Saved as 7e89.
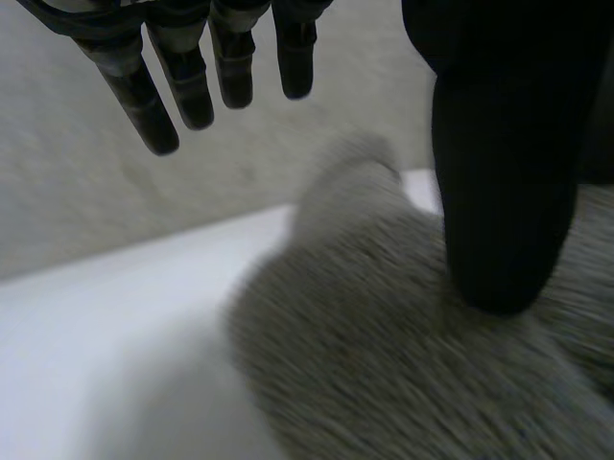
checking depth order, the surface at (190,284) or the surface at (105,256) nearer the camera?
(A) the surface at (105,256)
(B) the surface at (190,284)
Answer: B
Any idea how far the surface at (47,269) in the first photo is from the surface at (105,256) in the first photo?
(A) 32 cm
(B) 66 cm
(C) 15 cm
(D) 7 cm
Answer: D
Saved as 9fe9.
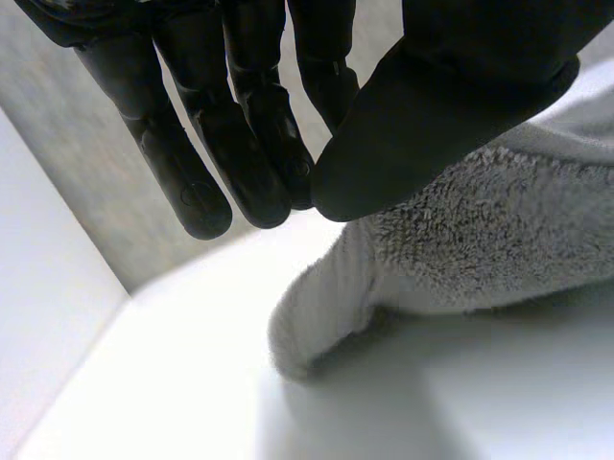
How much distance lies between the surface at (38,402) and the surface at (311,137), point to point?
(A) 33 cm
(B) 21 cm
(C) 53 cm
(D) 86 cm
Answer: C
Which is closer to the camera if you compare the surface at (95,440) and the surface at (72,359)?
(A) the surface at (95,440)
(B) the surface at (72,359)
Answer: A
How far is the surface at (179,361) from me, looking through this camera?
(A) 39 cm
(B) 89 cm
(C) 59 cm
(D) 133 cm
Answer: A
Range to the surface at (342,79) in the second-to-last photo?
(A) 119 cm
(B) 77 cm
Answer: B
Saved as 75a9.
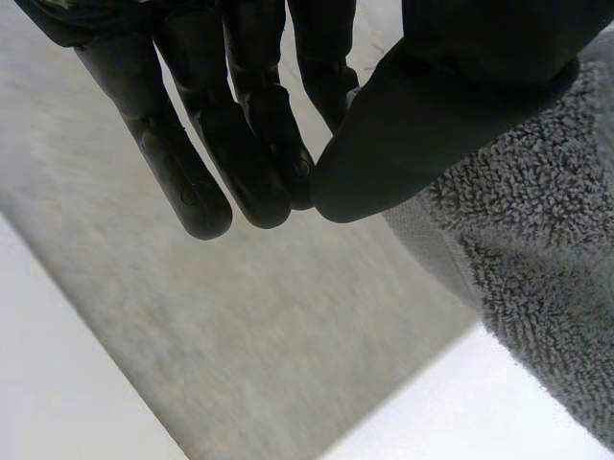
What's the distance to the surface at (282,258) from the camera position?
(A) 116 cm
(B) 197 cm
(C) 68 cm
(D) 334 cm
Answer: C
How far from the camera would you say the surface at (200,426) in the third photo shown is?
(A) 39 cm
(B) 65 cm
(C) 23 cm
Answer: B
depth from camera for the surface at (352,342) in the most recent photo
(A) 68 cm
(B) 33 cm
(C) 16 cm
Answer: A
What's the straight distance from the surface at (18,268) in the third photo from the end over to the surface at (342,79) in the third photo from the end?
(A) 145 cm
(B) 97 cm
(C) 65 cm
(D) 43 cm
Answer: C
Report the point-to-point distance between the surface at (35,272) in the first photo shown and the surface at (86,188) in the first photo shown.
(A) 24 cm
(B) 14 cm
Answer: B
